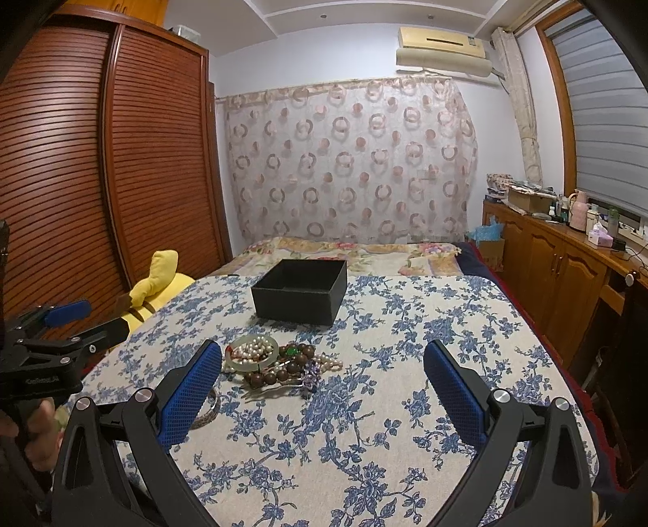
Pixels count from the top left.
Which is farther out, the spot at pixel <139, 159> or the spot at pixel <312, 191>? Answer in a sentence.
Of the spot at pixel <139, 159> and the spot at pixel <312, 191>, the one farther from the camera is the spot at pixel <312, 191>.
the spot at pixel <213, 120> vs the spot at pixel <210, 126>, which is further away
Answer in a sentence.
Of the spot at pixel <213, 120> and the spot at pixel <210, 126>, the camera is farther from the spot at pixel <213, 120>.
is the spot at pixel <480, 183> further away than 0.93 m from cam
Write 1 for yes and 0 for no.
1
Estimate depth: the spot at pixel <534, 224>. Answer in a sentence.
The estimated depth of the spot at pixel <534, 224> from the camera is 1.14 m.
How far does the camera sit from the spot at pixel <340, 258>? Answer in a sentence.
From the lens, the spot at pixel <340, 258> is about 1.41 m away.
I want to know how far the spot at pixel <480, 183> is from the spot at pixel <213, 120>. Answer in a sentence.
The 3D distance between the spot at pixel <480, 183> and the spot at pixel <213, 120> comes to 2.56 m.
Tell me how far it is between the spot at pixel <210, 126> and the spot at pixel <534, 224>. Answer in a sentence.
In the real scene, the spot at pixel <210, 126> and the spot at pixel <534, 224> are separated by 2.14 m, point to point.
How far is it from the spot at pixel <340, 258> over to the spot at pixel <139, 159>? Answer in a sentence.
The Euclidean distance from the spot at pixel <340, 258> to the spot at pixel <139, 159> measures 1.16 m.
